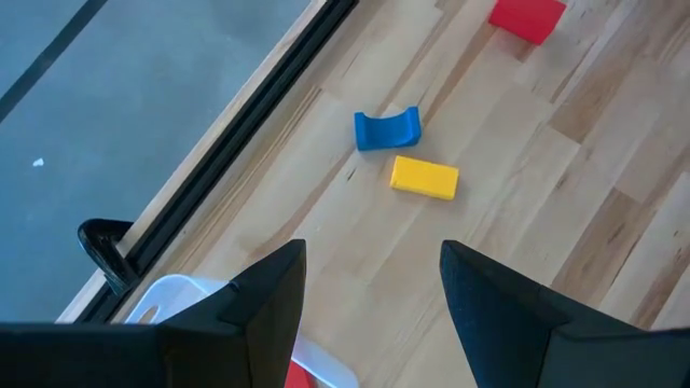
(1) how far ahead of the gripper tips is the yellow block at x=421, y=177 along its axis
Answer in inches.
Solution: 8.7 inches in the pointing direction.
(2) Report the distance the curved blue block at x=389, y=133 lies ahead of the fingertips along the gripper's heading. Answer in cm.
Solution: 25.1 centimeters along the approach axis.
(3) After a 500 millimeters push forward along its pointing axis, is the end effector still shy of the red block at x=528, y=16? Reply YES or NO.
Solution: NO
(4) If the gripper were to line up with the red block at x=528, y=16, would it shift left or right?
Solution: That's right.
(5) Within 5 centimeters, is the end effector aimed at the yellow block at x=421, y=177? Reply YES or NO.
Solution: NO
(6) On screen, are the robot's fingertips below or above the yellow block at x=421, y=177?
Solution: The robot's fingertips appear below the yellow block at x=421, y=177 in the image.
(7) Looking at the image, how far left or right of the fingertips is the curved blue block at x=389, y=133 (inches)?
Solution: Roughly 1.2 inches to the right.
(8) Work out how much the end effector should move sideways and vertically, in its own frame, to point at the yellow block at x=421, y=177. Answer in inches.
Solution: Move 2.3 inches to the right and 1.6 inches down.
